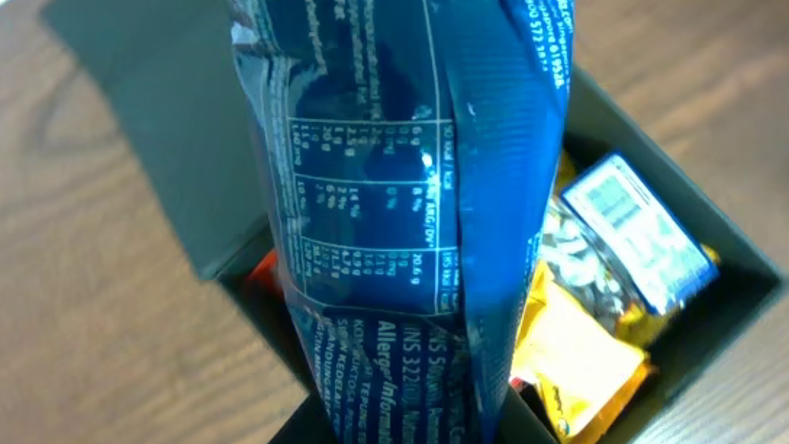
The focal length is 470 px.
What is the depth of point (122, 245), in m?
0.292
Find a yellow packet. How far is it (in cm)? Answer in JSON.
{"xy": [586, 370], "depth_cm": 20.7}
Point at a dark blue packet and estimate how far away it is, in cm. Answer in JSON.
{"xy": [402, 50], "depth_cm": 5.1}
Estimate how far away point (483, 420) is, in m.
0.067
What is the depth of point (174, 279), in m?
0.290
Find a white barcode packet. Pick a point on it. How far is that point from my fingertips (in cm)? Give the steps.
Where the fingertips would meet: at (406, 384), depth ≈ 9.5 cm
White barcode packet: at (670, 267), depth ≈ 21.9 cm
Forward = object depth - fingertip depth = 21.9 - 9.5 = 12.4 cm
Right of the fingertips ≈ 12.2 cm
Down from the fingertips ≈ -1.0 cm
Total distance = √(forward² + right² + down²) = √(12.4² + 12.2² + (-1.0)²) = 17.4 cm
